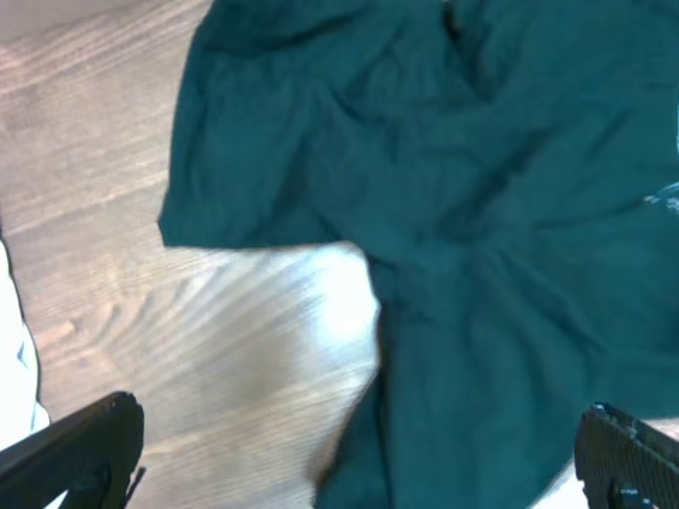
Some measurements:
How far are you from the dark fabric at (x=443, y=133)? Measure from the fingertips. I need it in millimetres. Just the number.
343
